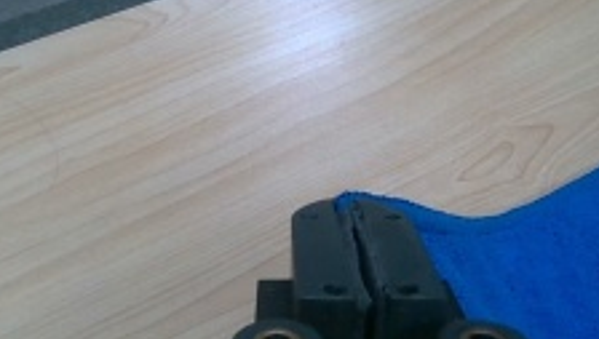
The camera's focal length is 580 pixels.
The z-distance from the camera to the spot at (522, 124) is 28 centimetres.
The z-distance from the camera to the spot at (458, 28) is 33 centimetres.
The z-distance from the camera to the spot at (480, 30) is 33 centimetres.
The z-distance from the camera to the spot at (148, 100) is 28 centimetres.
The z-distance from the camera to the spot at (33, 118) is 27 centimetres.
